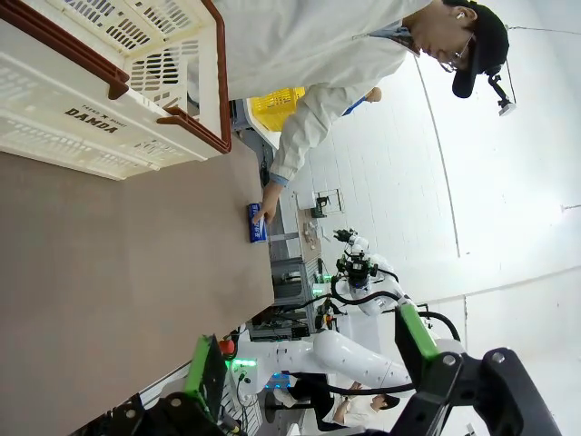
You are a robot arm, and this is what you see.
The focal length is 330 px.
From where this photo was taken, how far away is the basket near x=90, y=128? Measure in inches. That's 11.4 inches.
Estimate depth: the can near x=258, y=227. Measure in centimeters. The depth is 108.5 centimeters.
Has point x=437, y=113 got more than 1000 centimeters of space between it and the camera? nope
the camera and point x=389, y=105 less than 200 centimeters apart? nope
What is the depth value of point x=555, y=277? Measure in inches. Its depth is about 148.7 inches.
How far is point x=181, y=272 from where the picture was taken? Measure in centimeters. Roughly 63.4 centimeters from the viewpoint.
